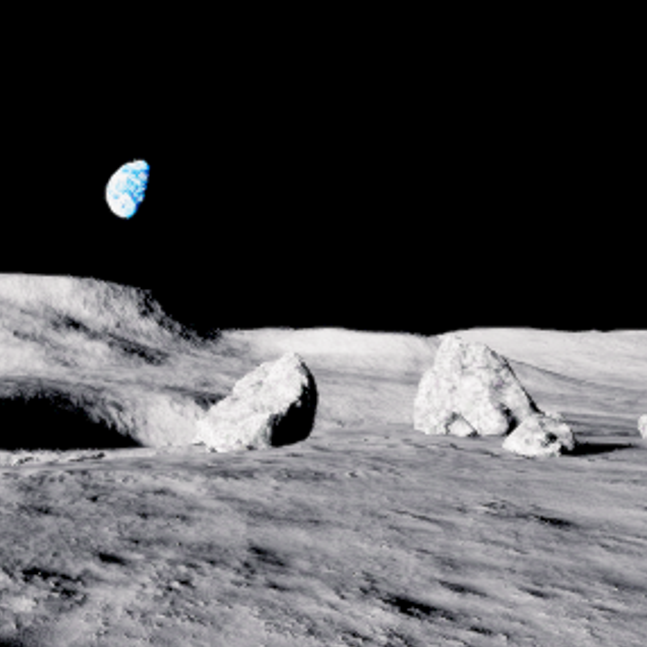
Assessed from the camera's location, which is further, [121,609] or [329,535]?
[329,535]

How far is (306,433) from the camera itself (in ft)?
141

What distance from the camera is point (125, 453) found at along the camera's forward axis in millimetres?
73445

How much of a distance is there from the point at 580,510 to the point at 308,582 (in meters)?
7.38

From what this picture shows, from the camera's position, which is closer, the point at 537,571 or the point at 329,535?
the point at 537,571

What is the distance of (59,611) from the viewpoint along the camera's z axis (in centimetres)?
722

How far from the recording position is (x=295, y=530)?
11.8 meters

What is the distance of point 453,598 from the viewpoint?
852 cm

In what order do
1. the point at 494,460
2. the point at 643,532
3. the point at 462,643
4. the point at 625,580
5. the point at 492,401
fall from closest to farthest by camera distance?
1. the point at 462,643
2. the point at 625,580
3. the point at 643,532
4. the point at 494,460
5. the point at 492,401

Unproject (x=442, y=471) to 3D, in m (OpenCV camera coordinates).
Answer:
(2.64, 3.53, 19.22)

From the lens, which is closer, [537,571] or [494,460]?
[537,571]

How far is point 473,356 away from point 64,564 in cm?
3773

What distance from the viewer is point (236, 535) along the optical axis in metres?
11.2

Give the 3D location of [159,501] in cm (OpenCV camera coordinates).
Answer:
(-327, 336, 1406)

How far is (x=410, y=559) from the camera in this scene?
1020cm

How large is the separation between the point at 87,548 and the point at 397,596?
13.7 ft

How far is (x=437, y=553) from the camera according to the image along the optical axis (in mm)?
10665

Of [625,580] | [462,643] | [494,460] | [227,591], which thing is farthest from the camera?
[494,460]

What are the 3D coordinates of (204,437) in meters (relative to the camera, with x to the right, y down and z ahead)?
(-7.15, 6.41, 41.76)

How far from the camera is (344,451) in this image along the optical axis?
1016 inches

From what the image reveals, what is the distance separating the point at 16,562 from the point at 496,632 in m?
5.49

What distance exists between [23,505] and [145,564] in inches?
204

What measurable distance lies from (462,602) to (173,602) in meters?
3.01
